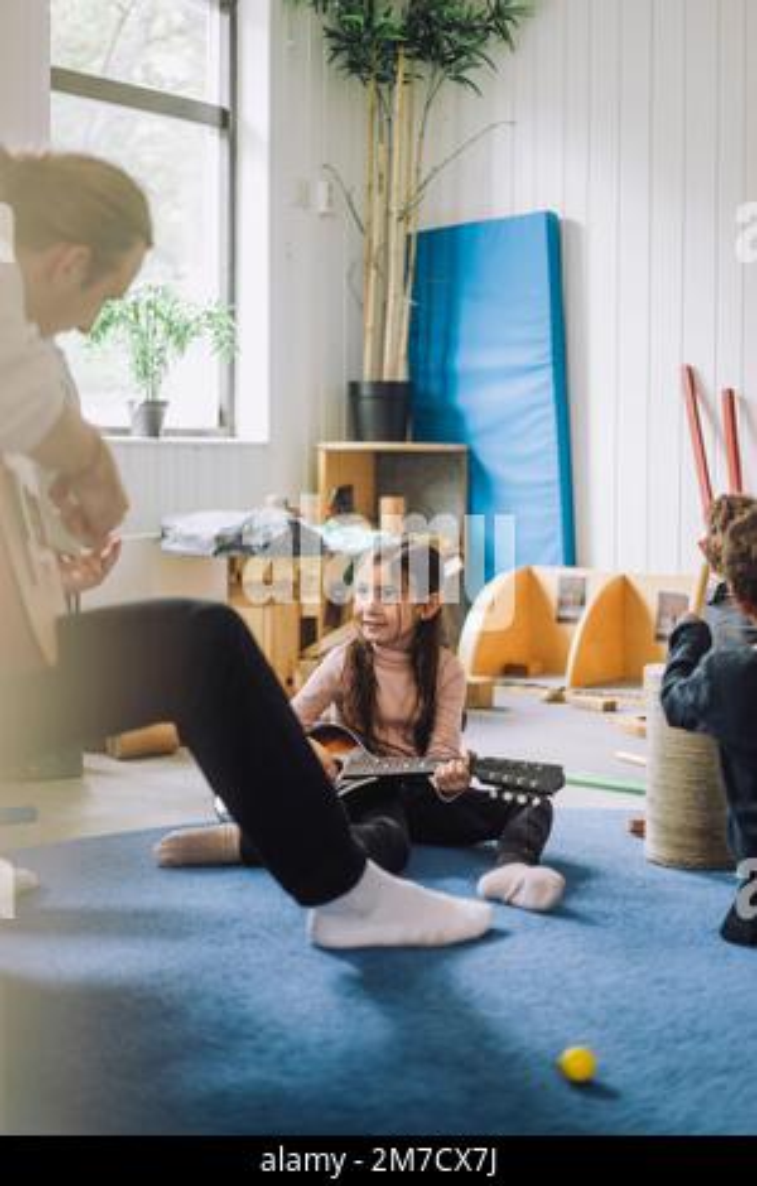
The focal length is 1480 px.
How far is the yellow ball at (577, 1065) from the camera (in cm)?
132.7
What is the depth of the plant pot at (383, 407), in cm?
428.1
